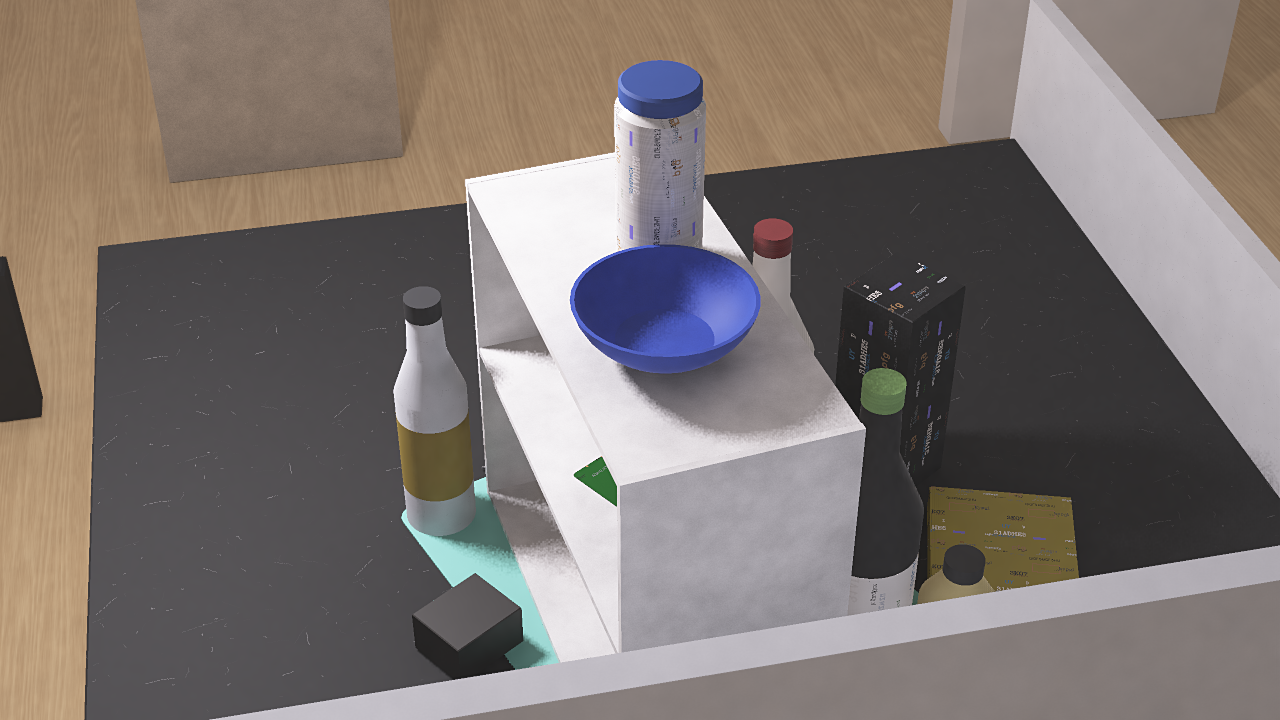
Of the bowl at (665,307) and the spot at pixel (427,437), the shallower in depth is the bowl at (665,307).
The distance from the bowl at (665,307) to the box at (907,340) is 0.3 m.
Depth comparison of the bottle at (433,423) and the spot at pixel (754,503): the farther is the bottle at (433,423).
Relative to the camera, the box at (907,340) sits at a depth of 1.5 m.
